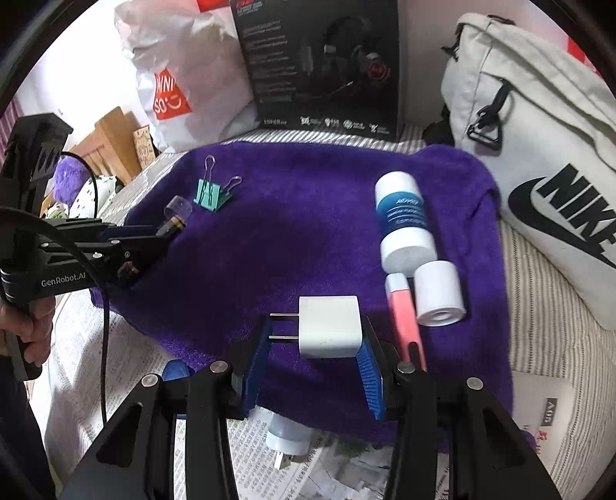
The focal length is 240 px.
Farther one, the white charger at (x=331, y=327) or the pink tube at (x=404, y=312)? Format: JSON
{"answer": "pink tube"}
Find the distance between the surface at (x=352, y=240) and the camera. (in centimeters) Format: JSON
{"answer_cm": 17.6}
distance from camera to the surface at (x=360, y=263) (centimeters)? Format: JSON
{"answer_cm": 16.4}
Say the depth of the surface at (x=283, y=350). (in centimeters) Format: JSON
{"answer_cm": 13.6}
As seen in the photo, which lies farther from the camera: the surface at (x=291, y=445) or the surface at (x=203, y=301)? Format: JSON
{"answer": "surface at (x=203, y=301)"}
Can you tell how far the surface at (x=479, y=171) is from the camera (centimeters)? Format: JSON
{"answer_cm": 15.1}
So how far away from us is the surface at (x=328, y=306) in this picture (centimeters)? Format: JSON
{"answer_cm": 11.0}
